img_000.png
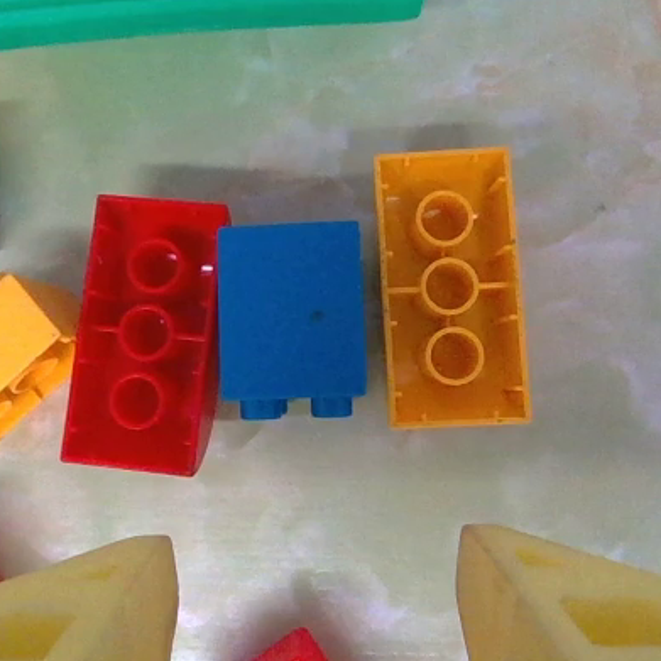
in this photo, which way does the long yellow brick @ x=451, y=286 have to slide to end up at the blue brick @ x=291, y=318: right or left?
left

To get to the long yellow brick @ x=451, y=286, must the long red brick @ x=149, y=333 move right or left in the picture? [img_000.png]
right

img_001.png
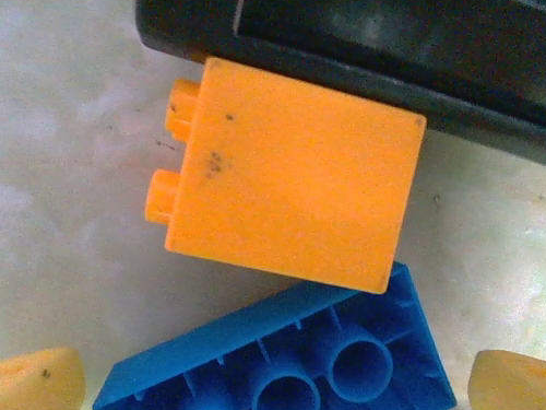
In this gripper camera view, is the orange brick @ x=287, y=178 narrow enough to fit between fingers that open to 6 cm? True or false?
True

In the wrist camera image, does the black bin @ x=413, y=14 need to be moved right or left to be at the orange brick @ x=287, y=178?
left

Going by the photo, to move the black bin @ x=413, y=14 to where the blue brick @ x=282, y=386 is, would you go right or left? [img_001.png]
left

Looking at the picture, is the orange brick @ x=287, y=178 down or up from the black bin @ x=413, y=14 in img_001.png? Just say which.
down

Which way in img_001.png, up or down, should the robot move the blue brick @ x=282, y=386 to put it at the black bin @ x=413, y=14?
up

